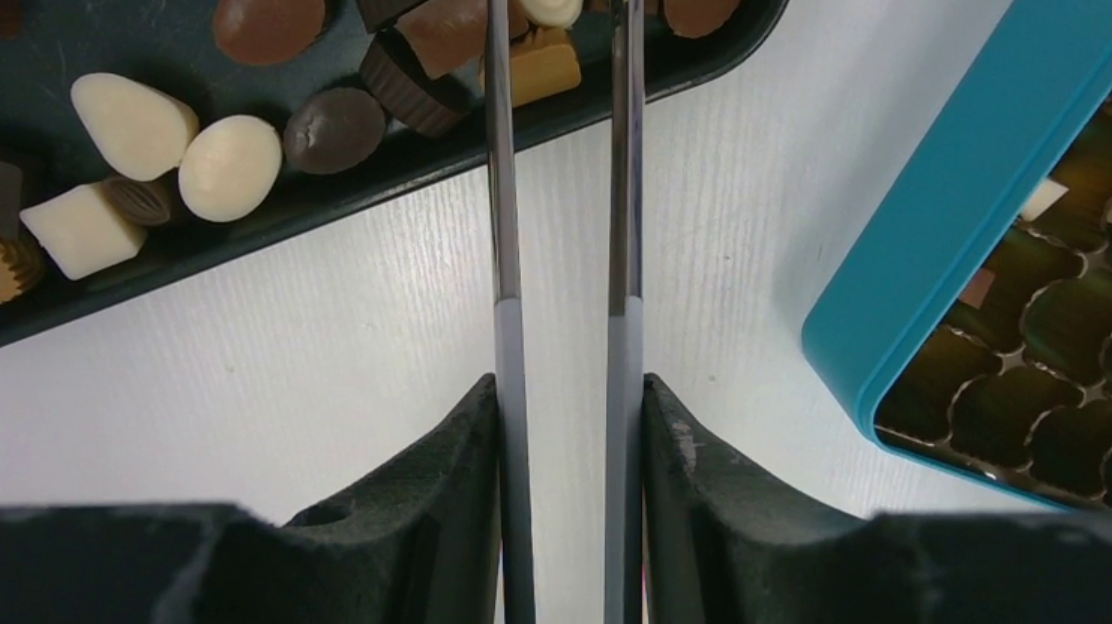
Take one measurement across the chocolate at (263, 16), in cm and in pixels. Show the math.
Real size ~ 3.3 cm
Edges: (213, 16), (324, 16)
Size in pixels = 324 - 213 = 111 px
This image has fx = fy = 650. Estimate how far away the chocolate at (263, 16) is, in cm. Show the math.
Distance from the camera = focal length * real size / size in pixels = 650 * 3.3 / 111 = 19.3 cm
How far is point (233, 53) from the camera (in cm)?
19.8
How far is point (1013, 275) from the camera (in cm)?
23.5
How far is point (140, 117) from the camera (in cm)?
20.2
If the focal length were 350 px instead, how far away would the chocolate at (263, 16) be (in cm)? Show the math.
Distance from the camera = focal length * real size / size in pixels = 350 * 3.3 / 111 = 10.4 cm
